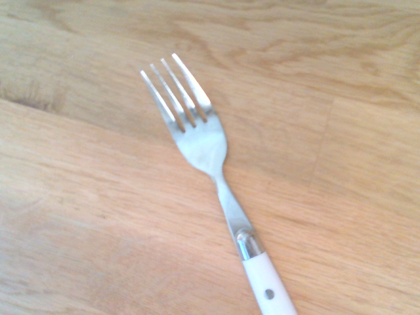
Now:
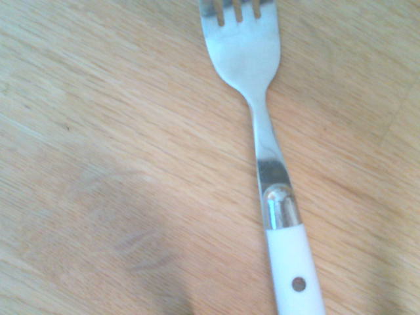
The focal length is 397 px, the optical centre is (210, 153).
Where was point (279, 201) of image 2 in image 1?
[245, 240]
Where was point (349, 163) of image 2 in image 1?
[291, 203]
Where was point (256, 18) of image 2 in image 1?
[205, 122]
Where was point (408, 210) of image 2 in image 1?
[339, 227]
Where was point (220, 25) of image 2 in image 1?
[183, 132]
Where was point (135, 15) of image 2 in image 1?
[130, 135]
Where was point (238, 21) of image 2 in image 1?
[194, 127]
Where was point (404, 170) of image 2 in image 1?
[330, 200]
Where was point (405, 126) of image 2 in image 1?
[323, 170]
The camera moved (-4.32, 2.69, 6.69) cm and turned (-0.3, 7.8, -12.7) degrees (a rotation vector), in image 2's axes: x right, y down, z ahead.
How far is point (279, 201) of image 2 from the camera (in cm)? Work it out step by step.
Same point in image 1: (245, 240)
Lens distortion: small
Without the rotation = (245, 240) rotated by (0.3, -7.8, 12.7) degrees = (172, 237)
Disparity in x = 172 - 279 = -107 px
Pixels from centre = 172 - 210 = -38 px
Depth = (focal length · move right - pixels from centre · move ahead) / disparity = (397 · (-4.32) - (-38) · 6.69) / (-107) = (-1715.04 - (-254.22)) / (-107) = -1460.82 / (-107) = 13.7 cm
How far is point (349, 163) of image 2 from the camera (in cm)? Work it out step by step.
Same point in image 1: (291, 203)
Lens distortion: small
Without the rotation = (291, 203) rotated by (0.3, -7.8, 12.7) degrees = (224, 211)
Disparity in x = 224 - 349 = -125 px
Pixels from centre = 224 - 210 = 14 px
Depth = (focal length · move right - pixels from centre · move ahead) / disparity = (397 · (-4.32) - 14 · 6.69) / (-125) = (-1715.04 - 93.66) / (-125) = -1808.7 / (-125) = 14.5 cm
